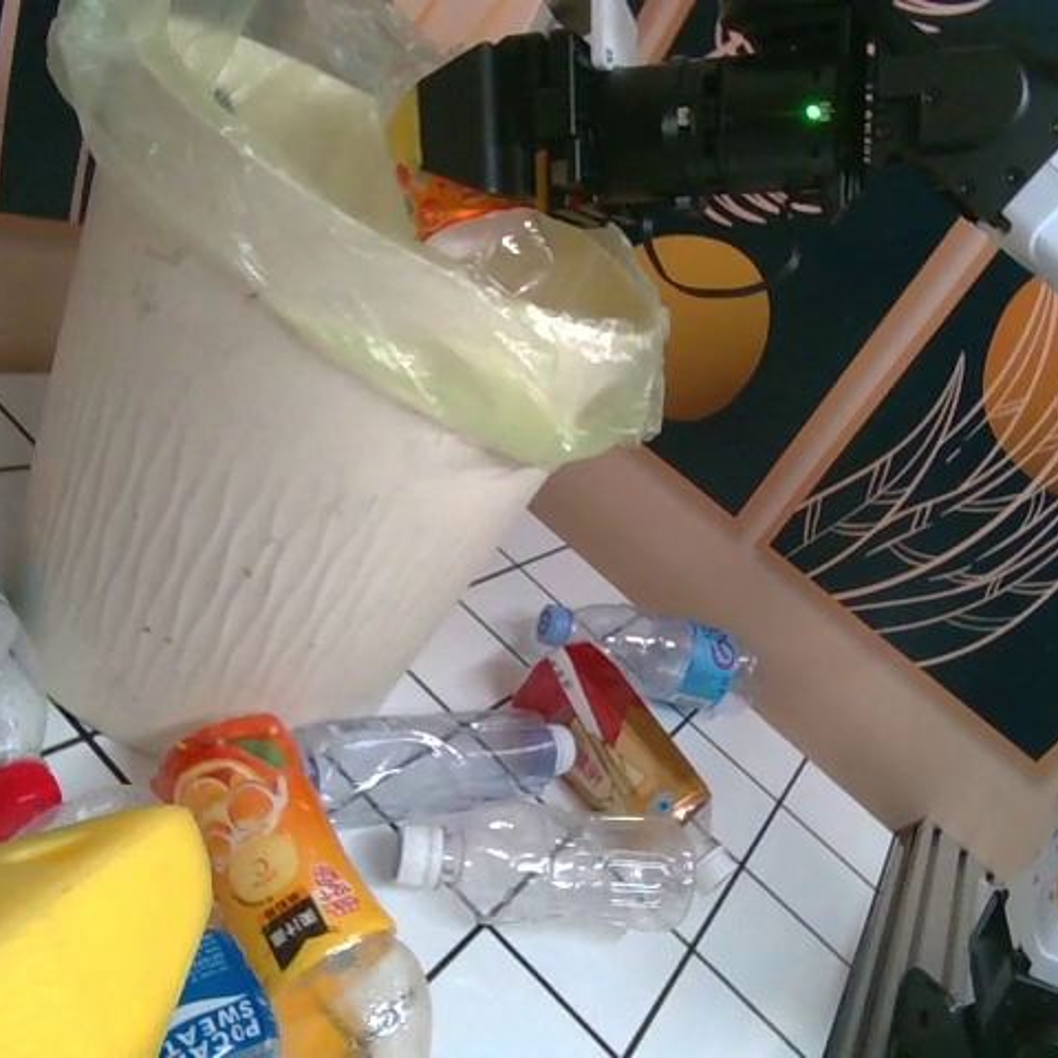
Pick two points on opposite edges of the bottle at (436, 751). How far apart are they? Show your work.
True span ≈ 5.7 cm
Edge pixels: (431, 715), (445, 811)
Apparent span = √((445 - 431)² + (811 - 715)²) = 97 px
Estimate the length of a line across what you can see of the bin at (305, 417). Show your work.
True span ≈ 34.9 cm
Edge pixels: (327, 714), (365, 85)
Apparent span = √((365 - 327)² + (714 - 85)²) = 630 px
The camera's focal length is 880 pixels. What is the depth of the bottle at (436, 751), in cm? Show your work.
Depth = focal length × true span / apparent span = 880 × 5.7 / 97 = 51.7 cm
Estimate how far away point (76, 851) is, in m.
0.079
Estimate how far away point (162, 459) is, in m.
0.352
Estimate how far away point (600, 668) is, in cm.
59.6
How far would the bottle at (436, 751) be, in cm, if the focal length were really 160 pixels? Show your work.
Depth = focal length × true span / apparent span = 160 × 5.7 / 97 = 9.4 cm
